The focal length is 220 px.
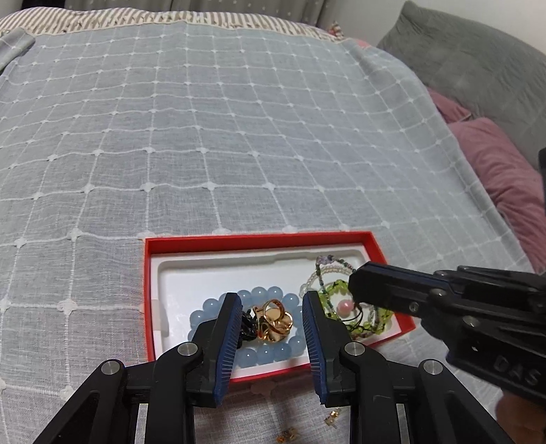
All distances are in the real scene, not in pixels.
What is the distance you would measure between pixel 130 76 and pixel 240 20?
44.0 cm

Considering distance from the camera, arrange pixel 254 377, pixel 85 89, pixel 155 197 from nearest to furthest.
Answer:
pixel 254 377
pixel 155 197
pixel 85 89

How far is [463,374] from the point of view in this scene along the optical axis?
0.604 ft

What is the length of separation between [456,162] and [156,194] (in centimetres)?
62.1

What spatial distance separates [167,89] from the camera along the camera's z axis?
45.1 cm

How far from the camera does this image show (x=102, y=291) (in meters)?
0.168

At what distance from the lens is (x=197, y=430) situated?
12.4 cm

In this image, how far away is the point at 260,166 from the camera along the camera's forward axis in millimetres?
339

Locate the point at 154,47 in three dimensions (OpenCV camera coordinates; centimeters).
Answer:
(-31.1, -46.2, 50.8)

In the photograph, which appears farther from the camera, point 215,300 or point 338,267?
point 338,267

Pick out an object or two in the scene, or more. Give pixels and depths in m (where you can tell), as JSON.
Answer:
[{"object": "gold ring", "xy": [274, 320]}, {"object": "blue bead bracelet", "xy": [275, 351]}, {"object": "red box", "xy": [261, 240], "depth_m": 0.180}]

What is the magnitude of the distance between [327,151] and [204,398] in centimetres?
42.8

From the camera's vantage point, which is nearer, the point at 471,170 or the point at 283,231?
the point at 283,231

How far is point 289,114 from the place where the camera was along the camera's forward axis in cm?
50.4

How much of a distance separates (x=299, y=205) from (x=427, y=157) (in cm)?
43.4

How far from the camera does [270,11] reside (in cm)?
163.5

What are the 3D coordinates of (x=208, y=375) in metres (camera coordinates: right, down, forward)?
(-0.021, 0.048, 0.069)

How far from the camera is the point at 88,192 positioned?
22.9 cm
